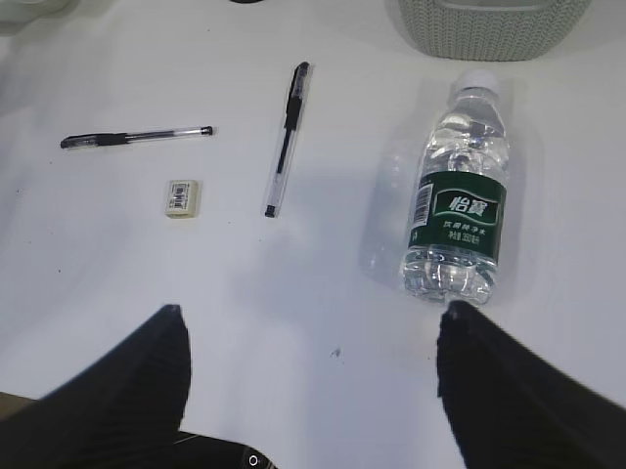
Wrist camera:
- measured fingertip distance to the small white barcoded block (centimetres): 31.2
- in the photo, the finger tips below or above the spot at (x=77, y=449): above
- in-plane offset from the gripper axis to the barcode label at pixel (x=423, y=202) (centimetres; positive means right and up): 8.2, -5.6
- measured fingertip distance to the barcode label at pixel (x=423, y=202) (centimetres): 22.6
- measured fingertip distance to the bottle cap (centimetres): 29.7
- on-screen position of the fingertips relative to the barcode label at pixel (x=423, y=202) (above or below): below
